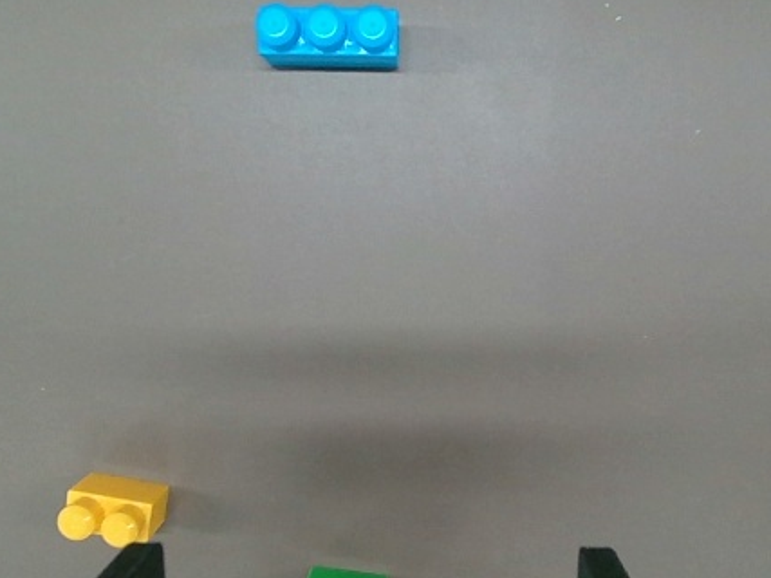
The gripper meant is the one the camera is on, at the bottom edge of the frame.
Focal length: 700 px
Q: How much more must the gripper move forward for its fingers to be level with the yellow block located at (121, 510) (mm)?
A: That'd be 336 mm.
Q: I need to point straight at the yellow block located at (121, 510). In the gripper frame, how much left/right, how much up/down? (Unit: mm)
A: It's 208 mm to the left and 124 mm down.
